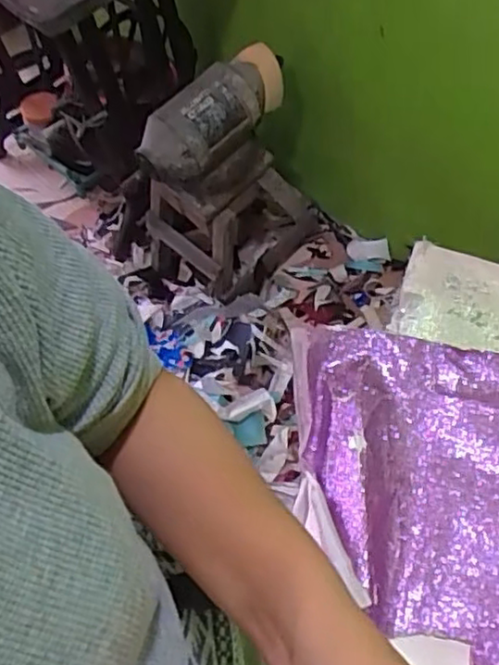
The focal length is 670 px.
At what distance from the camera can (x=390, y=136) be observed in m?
1.412

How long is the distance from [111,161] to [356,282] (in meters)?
0.587

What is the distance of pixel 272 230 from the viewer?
1631 millimetres

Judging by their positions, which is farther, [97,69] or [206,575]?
[97,69]

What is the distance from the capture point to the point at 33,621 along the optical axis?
0.240 metres

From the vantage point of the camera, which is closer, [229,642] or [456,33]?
[229,642]

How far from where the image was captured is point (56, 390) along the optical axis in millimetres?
290

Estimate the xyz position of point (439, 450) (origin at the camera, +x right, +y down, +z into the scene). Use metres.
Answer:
(0.159, 0.099, 0.558)

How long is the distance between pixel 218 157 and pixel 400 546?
903 mm

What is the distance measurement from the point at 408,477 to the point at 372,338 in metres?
0.124

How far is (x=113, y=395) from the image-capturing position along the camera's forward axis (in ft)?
1.122

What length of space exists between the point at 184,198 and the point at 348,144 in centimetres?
43.4

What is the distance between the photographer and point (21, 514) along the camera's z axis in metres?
0.243

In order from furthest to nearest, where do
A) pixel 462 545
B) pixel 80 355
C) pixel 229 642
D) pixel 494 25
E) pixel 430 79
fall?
pixel 430 79
pixel 494 25
pixel 462 545
pixel 229 642
pixel 80 355

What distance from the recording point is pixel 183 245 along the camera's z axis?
1.423m

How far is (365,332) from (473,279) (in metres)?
0.120

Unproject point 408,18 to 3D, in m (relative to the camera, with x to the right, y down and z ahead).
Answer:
(0.273, -0.538, 1.130)

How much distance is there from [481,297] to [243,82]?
0.706 meters

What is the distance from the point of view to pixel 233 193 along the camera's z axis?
1278 mm

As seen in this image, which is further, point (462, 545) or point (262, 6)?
point (262, 6)

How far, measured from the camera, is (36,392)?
0.279 meters

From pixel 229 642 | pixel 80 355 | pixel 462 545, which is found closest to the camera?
pixel 80 355

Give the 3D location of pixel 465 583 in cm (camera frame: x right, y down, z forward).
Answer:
(16.3, 19.0, 50.4)
